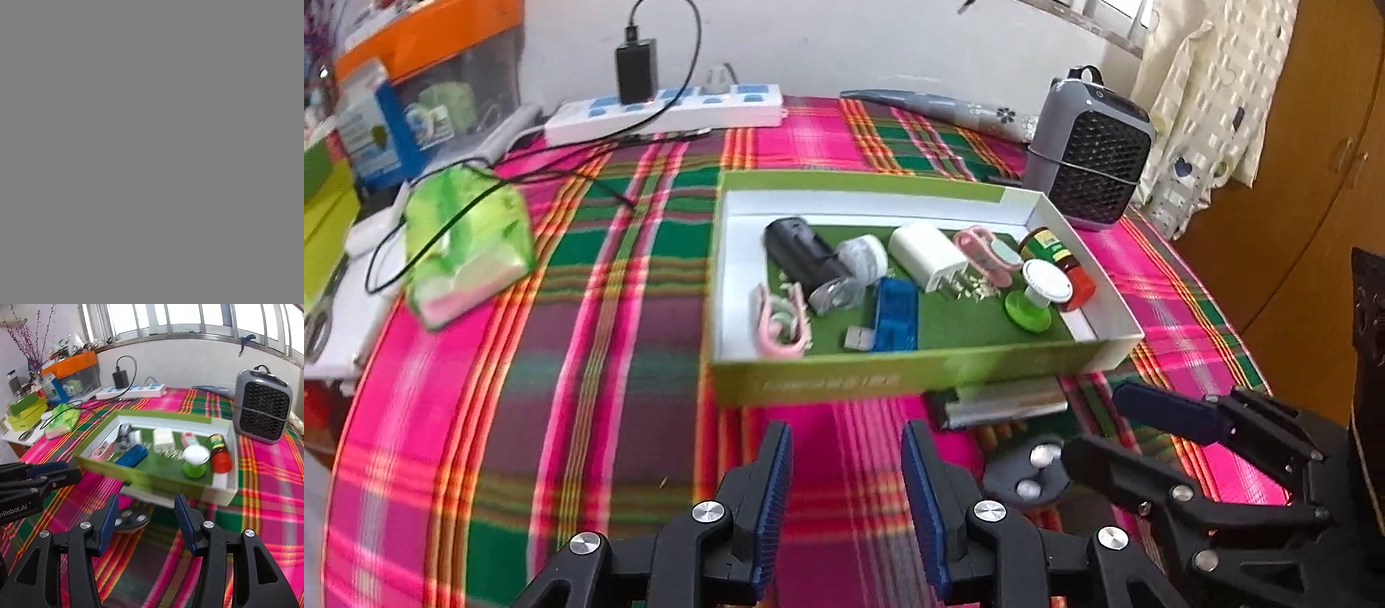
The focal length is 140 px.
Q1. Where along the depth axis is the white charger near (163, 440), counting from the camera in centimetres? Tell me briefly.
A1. Along the camera's viewing axis, the white charger near (163, 440) is 22.6 cm out.

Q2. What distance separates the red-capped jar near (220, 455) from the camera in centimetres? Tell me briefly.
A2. The estimated depth of the red-capped jar near (220, 455) from the camera is 17.6 cm.

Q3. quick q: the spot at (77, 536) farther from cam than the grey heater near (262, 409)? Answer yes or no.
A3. No

